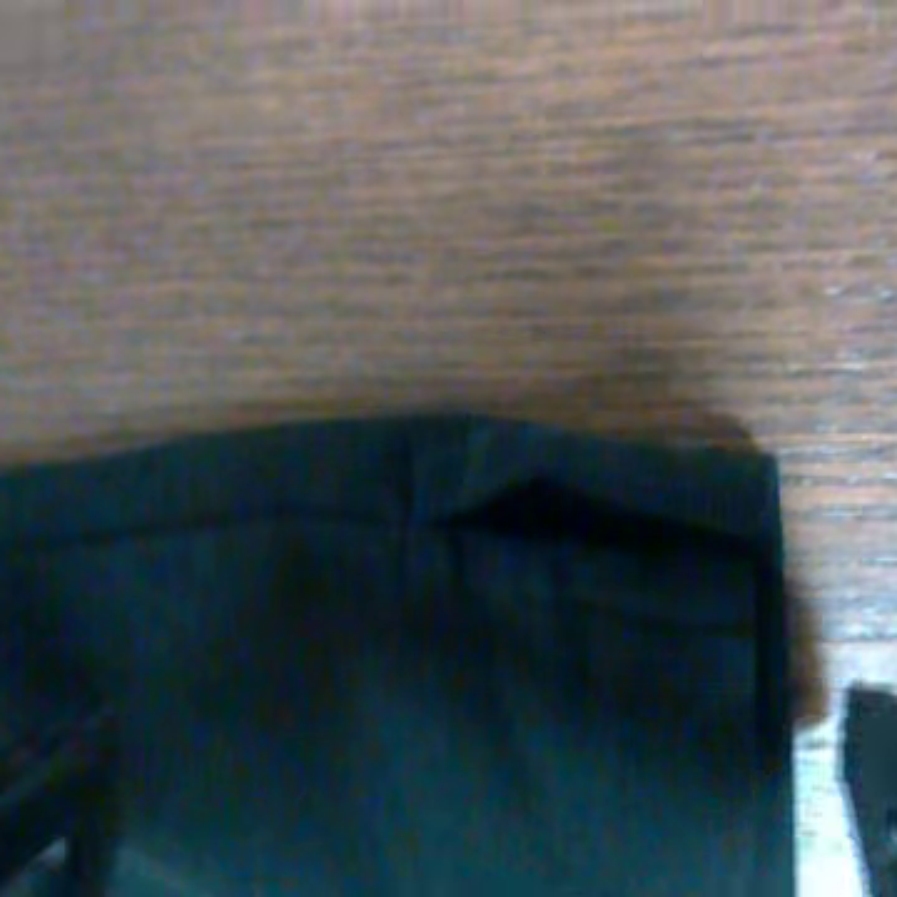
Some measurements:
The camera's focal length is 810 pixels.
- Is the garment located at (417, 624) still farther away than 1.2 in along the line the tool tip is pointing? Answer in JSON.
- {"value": false}
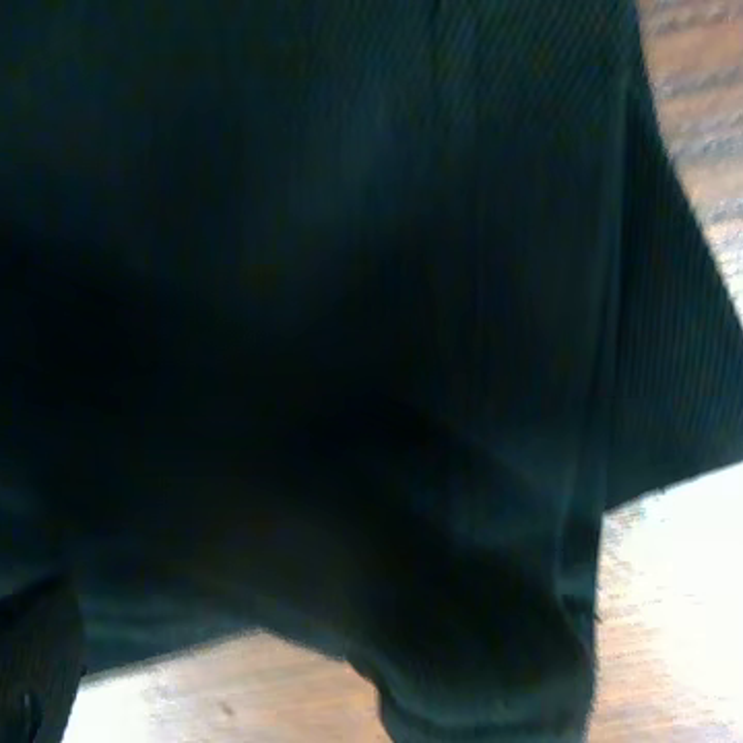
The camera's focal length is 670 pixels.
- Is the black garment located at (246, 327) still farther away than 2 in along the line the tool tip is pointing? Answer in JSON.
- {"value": false}
